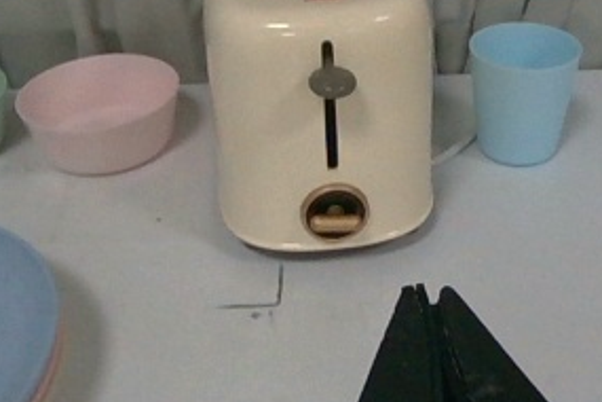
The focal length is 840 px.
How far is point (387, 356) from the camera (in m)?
0.084
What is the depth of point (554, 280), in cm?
49.0
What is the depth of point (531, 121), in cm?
57.4
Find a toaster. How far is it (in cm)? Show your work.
Position in the image: (317, 62)
Endpoints: (209, 86), (432, 67)
Span in the image = sqrt((432 - 209)^2 + (86 - 67)^2) = 224 px
True span ≈ 12.6 cm
Depth = focal length * true span / span in the image = 840 * 12.6 / 224 = 47.2 cm
